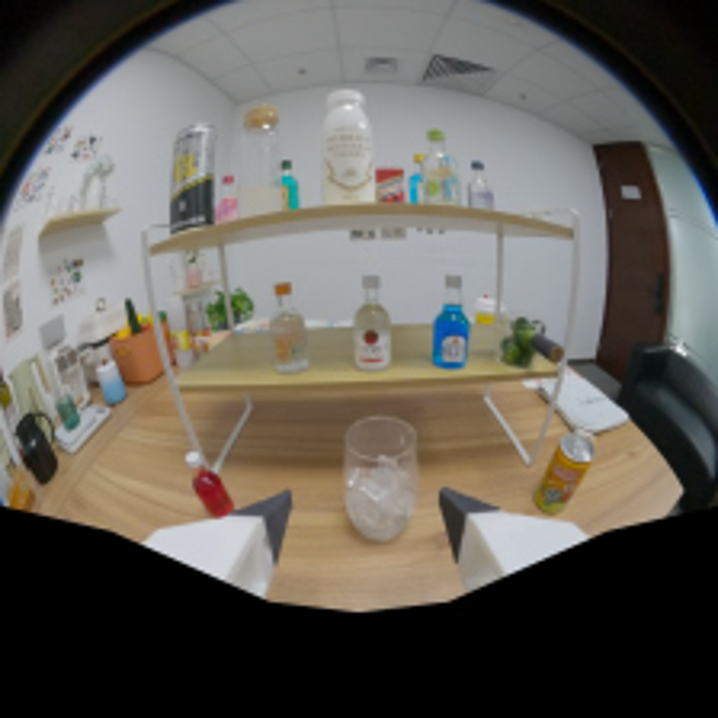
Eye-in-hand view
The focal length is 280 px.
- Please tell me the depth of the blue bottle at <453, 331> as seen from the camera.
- 0.276 meters
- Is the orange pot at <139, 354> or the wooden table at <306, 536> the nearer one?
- The wooden table
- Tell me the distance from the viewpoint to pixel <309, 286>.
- 2.017 meters
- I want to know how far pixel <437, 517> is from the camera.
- 0.286 meters
